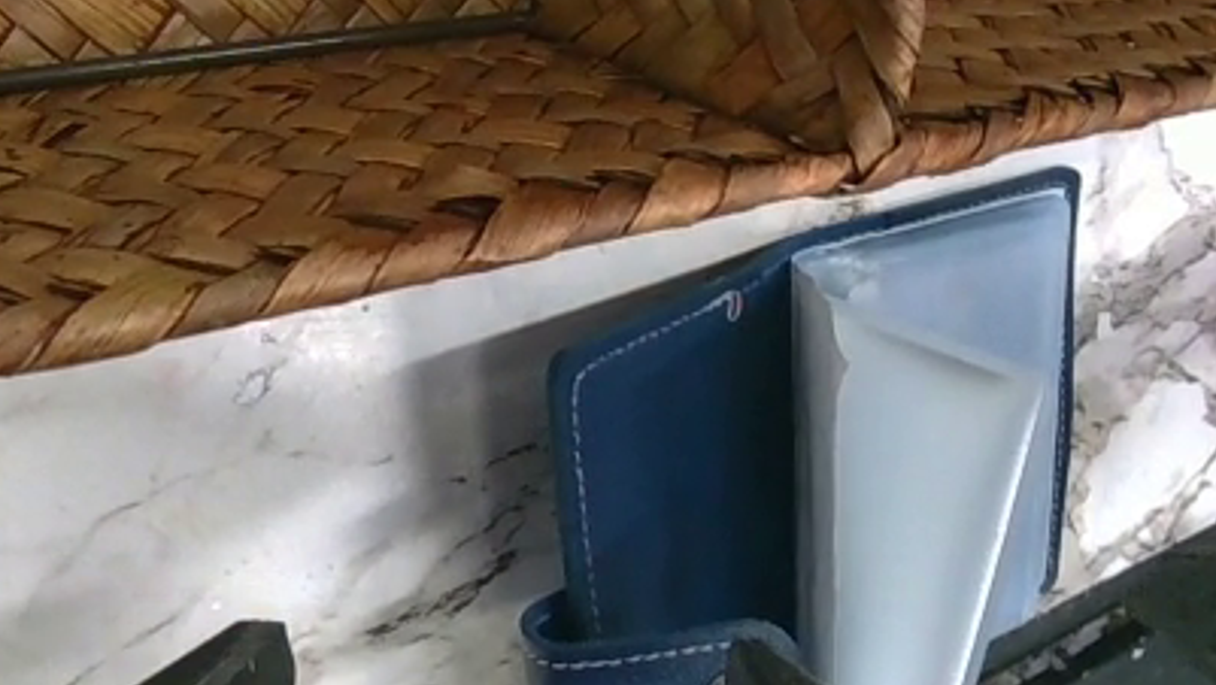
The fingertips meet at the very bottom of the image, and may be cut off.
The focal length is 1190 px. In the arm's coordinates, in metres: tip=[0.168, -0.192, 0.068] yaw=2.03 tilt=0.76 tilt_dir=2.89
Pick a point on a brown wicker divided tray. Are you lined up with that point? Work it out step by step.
Brown wicker divided tray: at (13, 71)
Going straight down, the gripper lands at: (327, 540)
Gap right in the picture ≈ -0.039 m
Gap up in the picture ≈ 0.072 m
Picture right, in the arm's axes = (cos(yaw), sin(yaw)) = (cos(2.03), sin(2.03)) = (-0.443, 0.896)
Picture up, in the arm's axes = (-sin(yaw), cos(yaw)) = (-0.896, -0.443)
Move = gap right × picture right + gap up × picture up = -0.039 × (-0.443, 0.896) + 0.072 × (-0.896, -0.443) = (-0.047, -0.067) m
Target = tip + move = (0.168, -0.192) + (-0.047, -0.067) = (0.121, -0.259) m
Distance to move = √((-0.047)² + (-0.067)²) = 0.082 m
Lined up (within 0.02 m)? 0.082 ≥ 0.02, so no
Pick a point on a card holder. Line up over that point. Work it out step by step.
Card holder: at (689, 495)
Going straight down, the gripper lands at: (327, 540)
Gap right in the picture ≈ 0.056 m
Gap up in the picture ≈ 0.005 m
Picture right, in the arm's axes = (cos(yaw), sin(yaw)) = (cos(2.03), sin(2.03)) = (-0.443, 0.896)
Picture up, in the arm's axes = (-sin(yaw), cos(yaw)) = (-0.896, -0.443)
Move = gap right × picture right + gap up × picture up = 0.056 × (-0.443, 0.896) + 0.005 × (-0.896, -0.443) = (-0.029, 0.048) m
Target = tip + move = (0.168, -0.192) + (-0.029, 0.048) = (0.139, -0.144) m
Distance to move = √((-0.029)² + 0.048²) = 0.056 m
Lined up before the move (within 0.02 m)? 0.056 ≥ 0.02, so no
